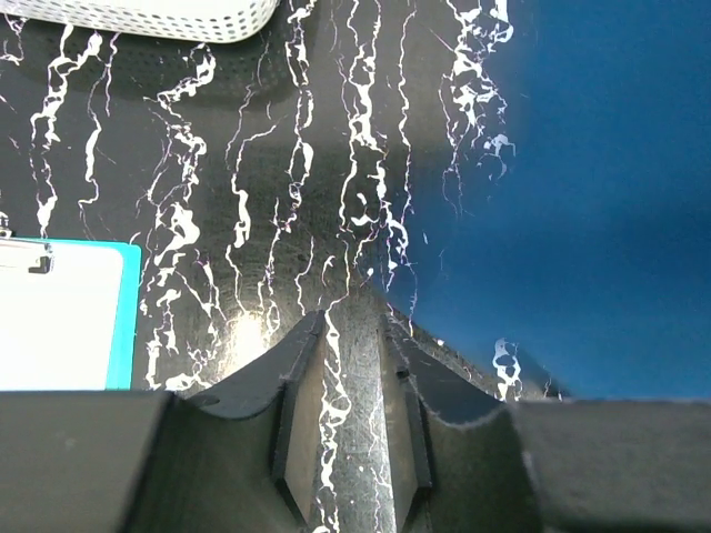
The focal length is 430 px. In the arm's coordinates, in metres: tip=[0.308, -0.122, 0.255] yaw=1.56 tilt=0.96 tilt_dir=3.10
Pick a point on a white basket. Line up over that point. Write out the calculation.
White basket: pixel (206, 21)
Where the gripper would land: (340, 318)
Gap right in the image ≈ -0.114 m
Gap up in the image ≈ 0.239 m
Image right, in the arm's axes = (cos(yaw), sin(yaw)) = (cos(1.56), sin(1.56)) = (0.011, 1.000)
Image up, in the arm's axes = (-sin(yaw), cos(yaw)) = (-1.000, 0.011)
Move = gap right * image right + gap up * image up = -0.114 * (0.011, 1.000) + 0.239 * (-1.000, 0.011) = (-0.240, -0.111) m
Target = tip + move = (0.308, -0.122) + (-0.240, -0.111) = (0.068, -0.233) m
Length of the move = sqrt((-0.240)^2 + (-0.111)^2) = 0.264 m
Lined up to begin with (within 0.02 m)? 0.264 >= 0.02, so no
